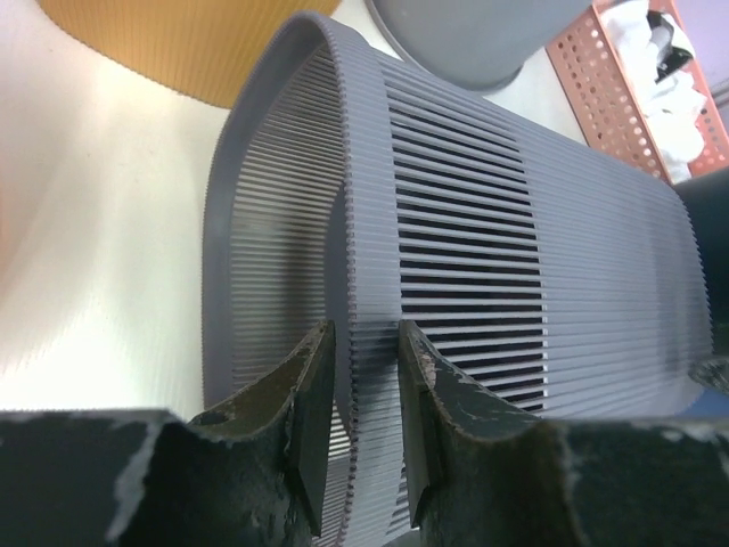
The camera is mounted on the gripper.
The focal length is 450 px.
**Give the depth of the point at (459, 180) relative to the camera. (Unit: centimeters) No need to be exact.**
18

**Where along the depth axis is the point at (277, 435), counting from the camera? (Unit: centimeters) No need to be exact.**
6

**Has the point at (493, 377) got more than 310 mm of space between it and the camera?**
no

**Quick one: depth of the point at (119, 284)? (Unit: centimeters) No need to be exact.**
31

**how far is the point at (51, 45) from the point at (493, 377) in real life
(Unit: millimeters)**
379

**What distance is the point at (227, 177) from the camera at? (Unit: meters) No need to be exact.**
0.28

